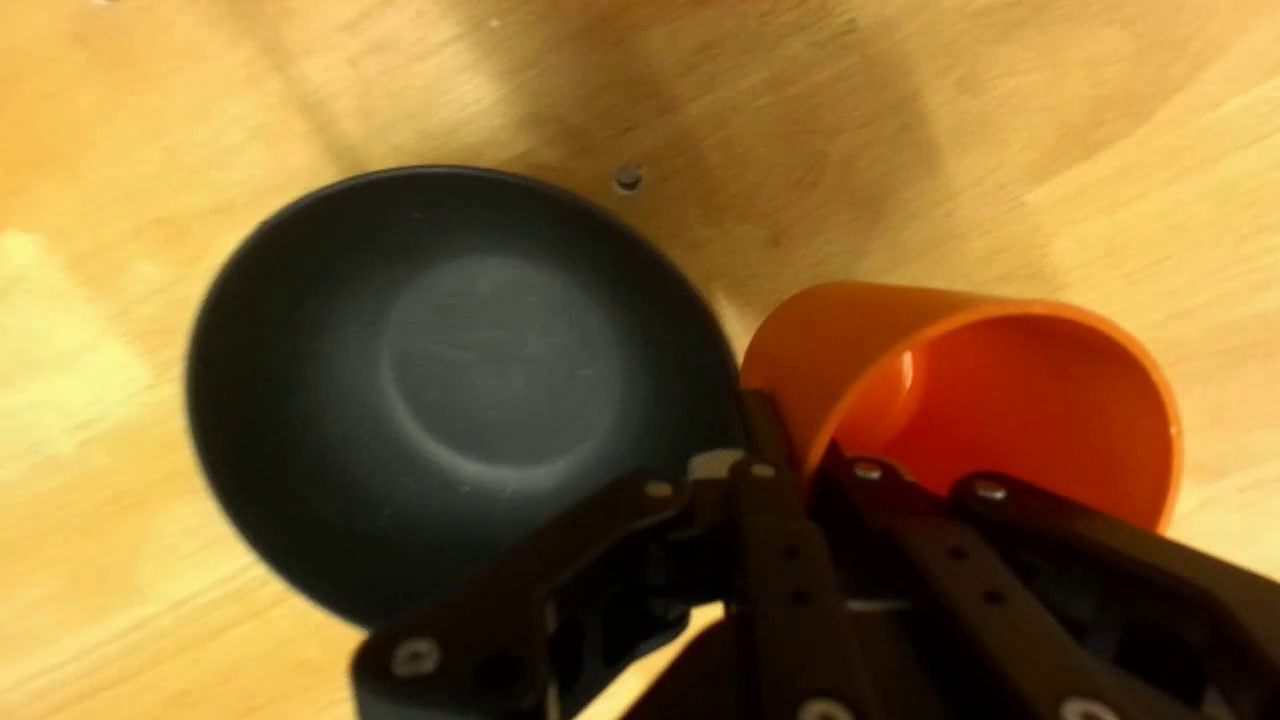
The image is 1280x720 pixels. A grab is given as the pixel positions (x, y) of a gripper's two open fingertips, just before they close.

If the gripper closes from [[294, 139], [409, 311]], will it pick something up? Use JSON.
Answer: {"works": true}

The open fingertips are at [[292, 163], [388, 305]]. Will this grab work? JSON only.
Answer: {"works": true}

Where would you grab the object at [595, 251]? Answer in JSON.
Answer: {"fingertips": [[268, 155], [378, 348]]}

